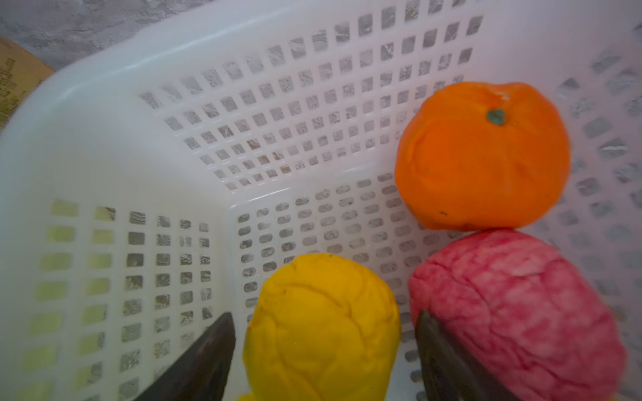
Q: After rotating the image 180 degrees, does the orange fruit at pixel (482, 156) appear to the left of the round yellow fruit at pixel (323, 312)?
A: yes
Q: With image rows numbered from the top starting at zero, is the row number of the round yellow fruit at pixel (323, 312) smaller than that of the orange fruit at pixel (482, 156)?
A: no
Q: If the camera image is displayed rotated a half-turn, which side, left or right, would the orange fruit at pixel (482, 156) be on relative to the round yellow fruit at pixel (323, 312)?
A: left
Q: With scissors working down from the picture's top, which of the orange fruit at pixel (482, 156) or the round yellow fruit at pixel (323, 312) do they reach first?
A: the orange fruit
